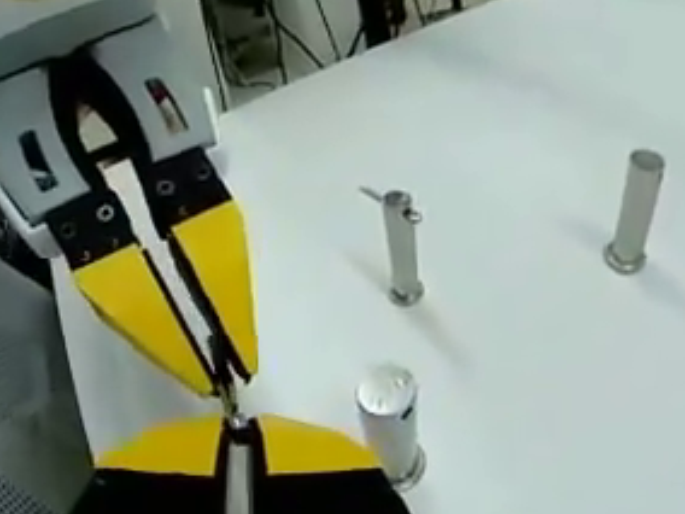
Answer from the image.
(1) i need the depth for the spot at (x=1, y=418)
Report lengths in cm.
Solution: Close to 21.9 cm.
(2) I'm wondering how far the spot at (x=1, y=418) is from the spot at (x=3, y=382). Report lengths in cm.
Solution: Somewhere around 2.6 cm.
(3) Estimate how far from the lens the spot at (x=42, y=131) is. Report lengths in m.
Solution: Approximately 0.139 m.
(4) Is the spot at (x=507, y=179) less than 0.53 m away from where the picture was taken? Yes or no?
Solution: yes
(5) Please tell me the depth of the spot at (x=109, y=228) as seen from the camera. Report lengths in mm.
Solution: Its depth is about 134 mm.
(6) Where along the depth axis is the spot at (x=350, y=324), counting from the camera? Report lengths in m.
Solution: It's about 0.266 m away.
